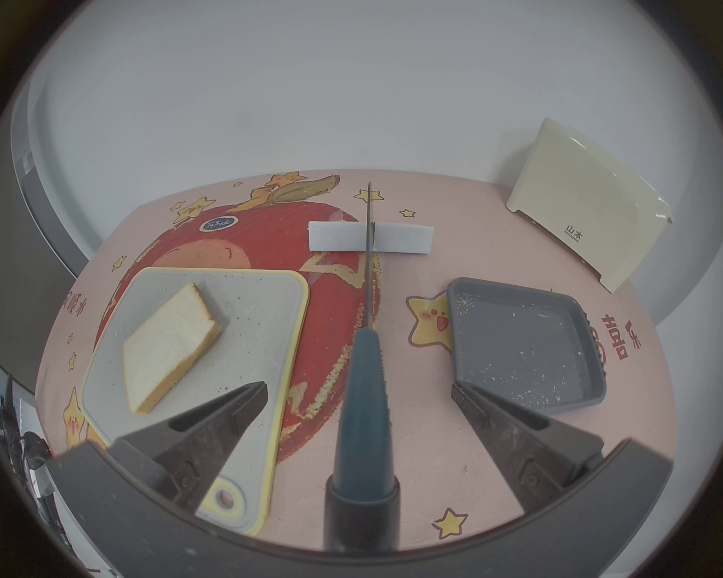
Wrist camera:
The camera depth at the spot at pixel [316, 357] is 12.4 centimetres.
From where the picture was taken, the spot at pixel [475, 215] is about 24.0 centimetres away.
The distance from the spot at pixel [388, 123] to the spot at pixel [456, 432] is 39.8 centimetres.
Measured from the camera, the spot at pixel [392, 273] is 17.0 centimetres away.
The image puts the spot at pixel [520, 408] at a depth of 5.5 centimetres.
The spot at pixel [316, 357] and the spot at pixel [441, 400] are 8.5 centimetres apart.
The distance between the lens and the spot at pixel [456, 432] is 9.4 centimetres.
